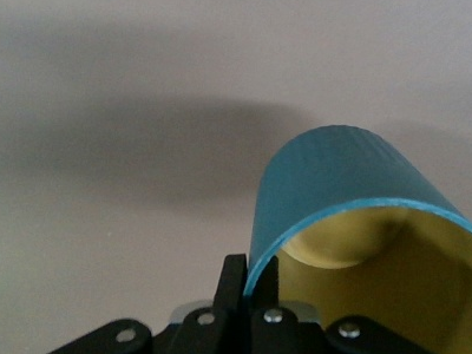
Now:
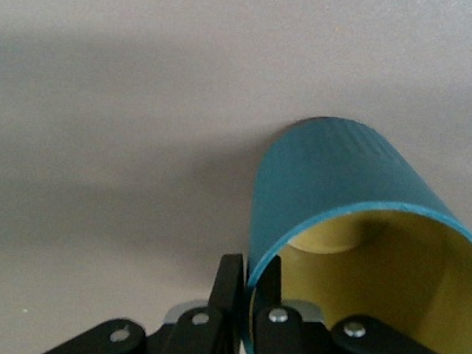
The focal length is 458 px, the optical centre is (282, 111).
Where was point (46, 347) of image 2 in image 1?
[123, 259]
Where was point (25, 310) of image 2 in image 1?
[110, 231]
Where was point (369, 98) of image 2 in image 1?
[353, 88]
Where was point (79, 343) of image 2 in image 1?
on the gripper
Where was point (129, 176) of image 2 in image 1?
[183, 139]
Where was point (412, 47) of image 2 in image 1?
[384, 52]
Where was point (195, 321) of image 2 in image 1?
on the gripper
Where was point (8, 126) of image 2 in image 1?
[103, 102]
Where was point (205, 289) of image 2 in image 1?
[235, 222]
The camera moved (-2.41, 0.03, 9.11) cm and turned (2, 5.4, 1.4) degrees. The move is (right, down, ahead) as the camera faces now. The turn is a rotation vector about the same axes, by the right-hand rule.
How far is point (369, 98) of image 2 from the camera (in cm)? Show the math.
In image 1: (353, 88)
Lens distortion: small
Corrected for the turn = (353, 88) rotated by (-2, -5.4, -1.4) degrees = (309, 103)
Parallax in x = 309 − 369 = -60 px
Pixels from centre = 309 − 282 = 27 px
Depth = (focal length × move right − pixels from centre × move ahead) / parallax = (458 × (-2.41) − 27 × 9.11) / (-60) = (-1103.78 − 245.97) / (-60) = -1349.75 / (-60) = 22.5 cm
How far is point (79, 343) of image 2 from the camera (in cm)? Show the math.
In image 1: it moves with the camera, so can't triangulate
Depth by eye ≈ 10.5 cm
